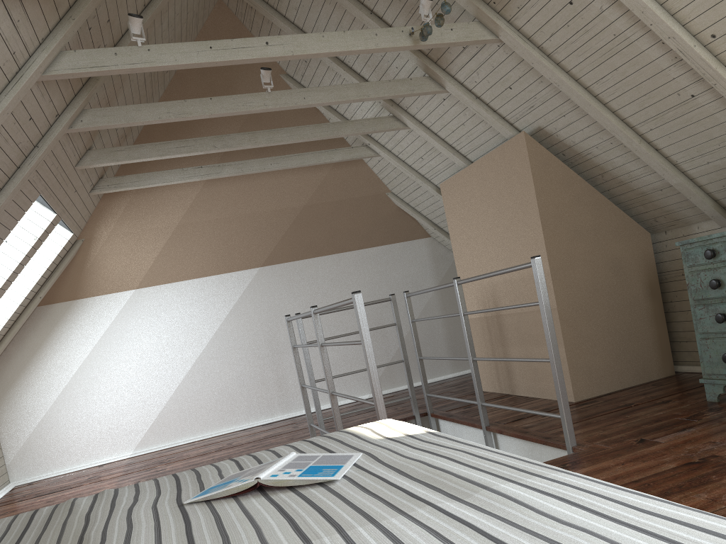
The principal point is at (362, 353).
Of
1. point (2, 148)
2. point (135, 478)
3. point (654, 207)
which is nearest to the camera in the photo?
point (2, 148)

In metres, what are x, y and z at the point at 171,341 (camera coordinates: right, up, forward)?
(-1.54, 0.09, 5.03)

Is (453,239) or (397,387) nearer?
(453,239)

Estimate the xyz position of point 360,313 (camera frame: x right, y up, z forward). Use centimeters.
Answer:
(-1, 15, 238)

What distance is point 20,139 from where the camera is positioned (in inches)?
105

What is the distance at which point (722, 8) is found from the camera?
7.45ft

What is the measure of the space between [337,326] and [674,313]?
268 cm

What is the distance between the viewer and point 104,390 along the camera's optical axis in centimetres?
489

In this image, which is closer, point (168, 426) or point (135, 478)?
point (135, 478)

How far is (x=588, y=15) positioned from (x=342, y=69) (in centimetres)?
171

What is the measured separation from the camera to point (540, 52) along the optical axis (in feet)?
9.60

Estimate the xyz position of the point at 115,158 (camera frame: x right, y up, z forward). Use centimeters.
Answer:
(-142, 112, 358)

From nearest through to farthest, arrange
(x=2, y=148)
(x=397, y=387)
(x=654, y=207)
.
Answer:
(x=2, y=148), (x=654, y=207), (x=397, y=387)

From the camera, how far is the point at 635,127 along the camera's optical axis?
3053mm

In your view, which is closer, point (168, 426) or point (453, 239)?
point (453, 239)

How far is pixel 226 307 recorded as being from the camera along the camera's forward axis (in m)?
5.15

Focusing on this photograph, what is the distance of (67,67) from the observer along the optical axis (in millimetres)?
2407

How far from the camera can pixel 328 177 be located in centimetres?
497

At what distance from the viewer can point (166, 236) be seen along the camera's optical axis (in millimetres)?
4787

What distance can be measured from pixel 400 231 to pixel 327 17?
7.20 ft

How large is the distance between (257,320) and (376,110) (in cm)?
197

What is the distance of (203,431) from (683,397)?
3.55 m

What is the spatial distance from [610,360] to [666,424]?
956mm
